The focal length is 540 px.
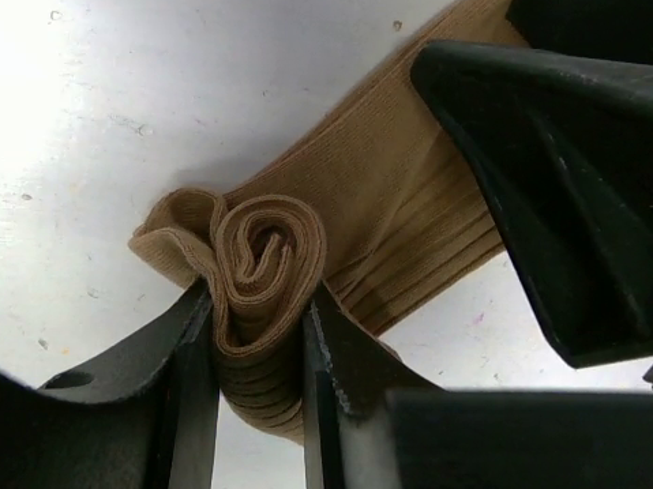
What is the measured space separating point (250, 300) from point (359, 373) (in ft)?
0.166

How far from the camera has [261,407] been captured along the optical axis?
0.135 meters

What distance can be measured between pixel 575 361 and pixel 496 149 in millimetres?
48

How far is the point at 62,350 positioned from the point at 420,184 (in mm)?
124

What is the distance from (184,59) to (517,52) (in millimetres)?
80

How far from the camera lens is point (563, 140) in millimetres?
106

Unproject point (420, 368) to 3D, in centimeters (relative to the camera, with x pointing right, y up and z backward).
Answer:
(3.8, -5.1, -22.4)

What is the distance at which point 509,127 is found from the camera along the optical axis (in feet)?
0.380

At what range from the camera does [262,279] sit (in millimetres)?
128

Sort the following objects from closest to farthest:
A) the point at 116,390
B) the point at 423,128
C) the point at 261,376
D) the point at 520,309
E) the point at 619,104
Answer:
the point at 116,390
the point at 619,104
the point at 261,376
the point at 423,128
the point at 520,309

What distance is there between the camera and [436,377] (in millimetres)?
230

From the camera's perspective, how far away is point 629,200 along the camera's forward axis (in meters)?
0.101

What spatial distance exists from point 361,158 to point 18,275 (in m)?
0.106

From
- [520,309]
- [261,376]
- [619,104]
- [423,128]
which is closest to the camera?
[619,104]

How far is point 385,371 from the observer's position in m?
0.082

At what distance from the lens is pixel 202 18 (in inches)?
5.10

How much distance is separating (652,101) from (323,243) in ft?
0.249

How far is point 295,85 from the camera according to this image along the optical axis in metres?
0.146

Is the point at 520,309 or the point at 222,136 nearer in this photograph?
the point at 222,136

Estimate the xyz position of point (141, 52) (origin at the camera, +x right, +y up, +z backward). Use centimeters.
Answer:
(-4.7, 4.8, -12.9)

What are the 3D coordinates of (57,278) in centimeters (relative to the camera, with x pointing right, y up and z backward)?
(-8.0, -1.0, -15.3)

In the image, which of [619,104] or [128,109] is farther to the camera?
[128,109]

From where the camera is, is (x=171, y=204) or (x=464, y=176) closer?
(x=171, y=204)
